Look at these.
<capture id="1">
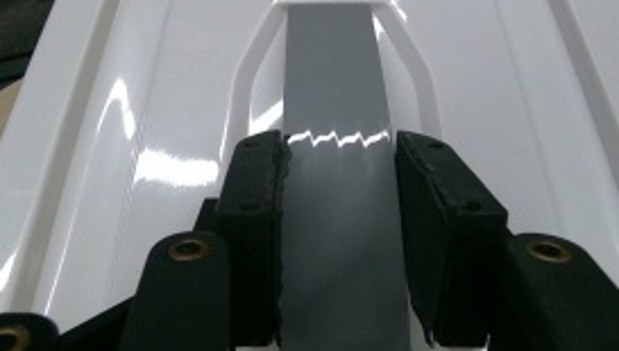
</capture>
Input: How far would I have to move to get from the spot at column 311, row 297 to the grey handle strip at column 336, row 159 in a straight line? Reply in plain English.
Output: Close to 3.4 cm.
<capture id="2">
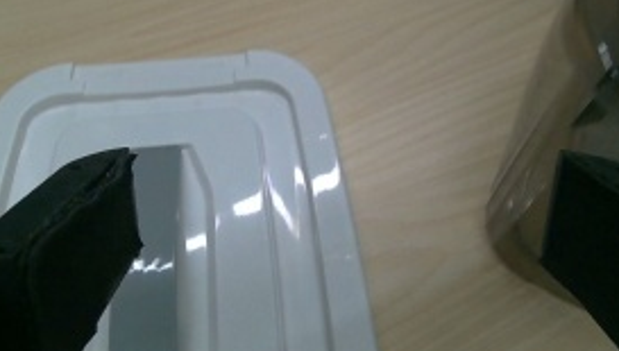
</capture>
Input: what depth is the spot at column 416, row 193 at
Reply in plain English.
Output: Somewhere near 23.7 cm.
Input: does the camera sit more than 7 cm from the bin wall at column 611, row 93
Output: yes
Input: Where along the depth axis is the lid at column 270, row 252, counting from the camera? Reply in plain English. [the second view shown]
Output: That's 21.7 cm.
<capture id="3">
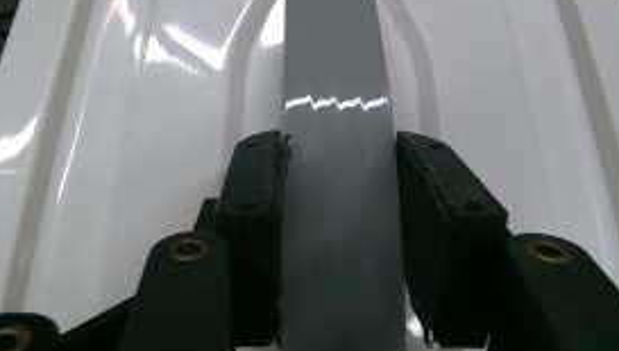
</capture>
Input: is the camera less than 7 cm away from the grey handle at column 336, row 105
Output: no
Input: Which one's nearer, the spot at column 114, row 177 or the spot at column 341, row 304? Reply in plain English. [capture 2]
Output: It looks like the spot at column 114, row 177 is nearer.
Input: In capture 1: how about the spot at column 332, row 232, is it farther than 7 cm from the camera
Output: yes
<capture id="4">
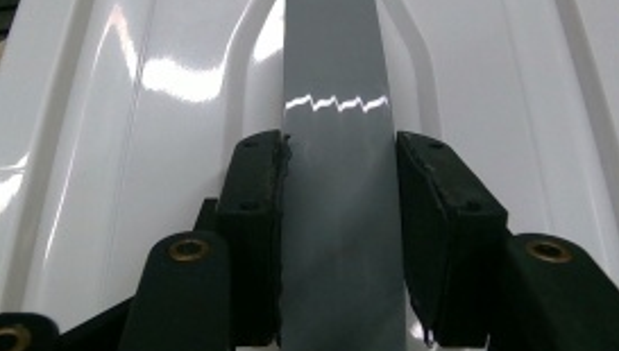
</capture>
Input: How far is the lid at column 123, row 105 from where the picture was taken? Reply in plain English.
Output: 11.4 cm from the camera.
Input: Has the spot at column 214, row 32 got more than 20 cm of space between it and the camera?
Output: no
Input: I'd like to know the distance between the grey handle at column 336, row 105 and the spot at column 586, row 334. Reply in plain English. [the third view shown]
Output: They're about 6.2 cm apart.
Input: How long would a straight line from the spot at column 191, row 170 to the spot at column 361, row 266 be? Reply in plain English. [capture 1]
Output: Estimated: 7.6 cm.
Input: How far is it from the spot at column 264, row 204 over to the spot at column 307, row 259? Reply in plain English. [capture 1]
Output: It's about 2.1 cm.
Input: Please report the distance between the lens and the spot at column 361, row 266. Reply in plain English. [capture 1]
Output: About 9.8 cm.
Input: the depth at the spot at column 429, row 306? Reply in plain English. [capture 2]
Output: The depth is 21.1 cm.
